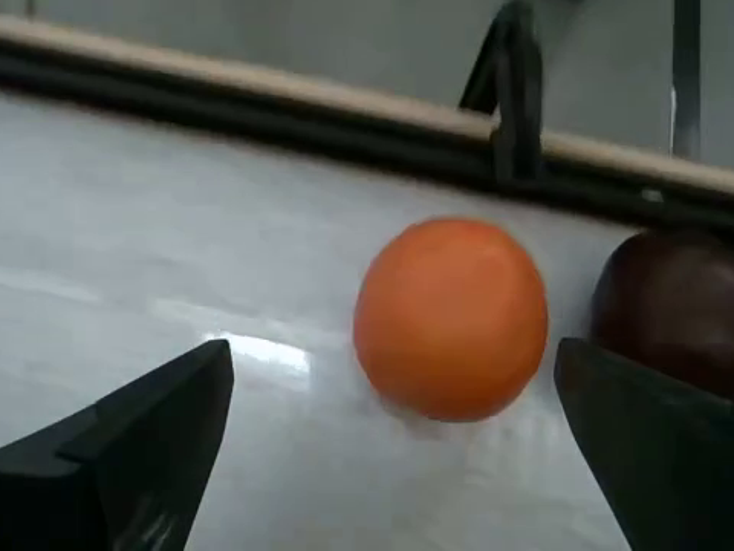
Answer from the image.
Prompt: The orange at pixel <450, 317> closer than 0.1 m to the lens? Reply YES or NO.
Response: NO

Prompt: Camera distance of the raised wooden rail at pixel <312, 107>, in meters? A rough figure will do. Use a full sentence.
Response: In camera coordinates, the raised wooden rail at pixel <312, 107> has a depth of 0.25 m.

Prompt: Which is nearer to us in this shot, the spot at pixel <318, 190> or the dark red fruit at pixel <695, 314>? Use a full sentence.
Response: Of the spot at pixel <318, 190> and the dark red fruit at pixel <695, 314>, the shallower in depth is the dark red fruit at pixel <695, 314>.

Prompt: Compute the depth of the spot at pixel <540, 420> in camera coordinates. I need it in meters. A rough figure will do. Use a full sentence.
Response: The range from the camera to the spot at pixel <540, 420> is 0.22 m.

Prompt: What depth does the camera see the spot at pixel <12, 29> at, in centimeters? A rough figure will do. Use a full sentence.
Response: Relative to the camera, the spot at pixel <12, 29> sits at a depth of 25 cm.

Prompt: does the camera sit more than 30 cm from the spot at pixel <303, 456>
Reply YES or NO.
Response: NO

